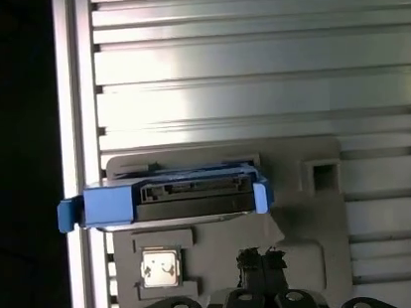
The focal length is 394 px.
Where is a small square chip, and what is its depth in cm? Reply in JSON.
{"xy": [161, 266], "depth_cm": 34.7}
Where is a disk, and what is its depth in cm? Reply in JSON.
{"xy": [185, 198], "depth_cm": 21.6}
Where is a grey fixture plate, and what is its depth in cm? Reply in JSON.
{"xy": [314, 217], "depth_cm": 36.5}
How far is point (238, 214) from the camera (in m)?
0.220
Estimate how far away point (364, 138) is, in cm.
37.2
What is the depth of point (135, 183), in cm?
21.7
